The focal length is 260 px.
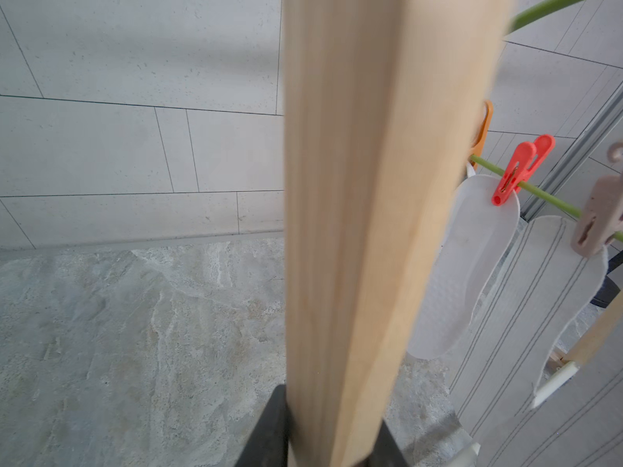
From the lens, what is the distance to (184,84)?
0.342 meters

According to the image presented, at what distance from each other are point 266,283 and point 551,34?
1.961 ft

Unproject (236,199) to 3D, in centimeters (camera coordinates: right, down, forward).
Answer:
(-12.9, -5.3, 46.0)

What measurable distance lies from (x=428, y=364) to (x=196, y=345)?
30.6 centimetres

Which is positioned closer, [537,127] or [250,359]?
[250,359]

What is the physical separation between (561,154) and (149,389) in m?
0.916

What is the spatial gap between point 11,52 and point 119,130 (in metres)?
0.101

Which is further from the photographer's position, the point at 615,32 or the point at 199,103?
the point at 615,32

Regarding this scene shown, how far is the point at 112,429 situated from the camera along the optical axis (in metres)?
0.257

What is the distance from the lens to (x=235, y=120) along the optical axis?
15.08 inches

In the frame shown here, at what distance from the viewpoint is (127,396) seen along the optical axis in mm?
278

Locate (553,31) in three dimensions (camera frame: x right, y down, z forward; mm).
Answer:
(395, -307, 421)

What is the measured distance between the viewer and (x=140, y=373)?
29.6cm

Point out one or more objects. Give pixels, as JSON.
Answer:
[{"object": "beige pin", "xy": [615, 211]}, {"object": "striped insole", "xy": [533, 308]}, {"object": "red pin", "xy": [519, 169]}, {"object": "plain white insole", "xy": [456, 279]}]

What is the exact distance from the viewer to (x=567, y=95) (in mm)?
511

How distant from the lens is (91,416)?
0.262 m

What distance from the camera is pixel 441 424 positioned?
29.2 cm
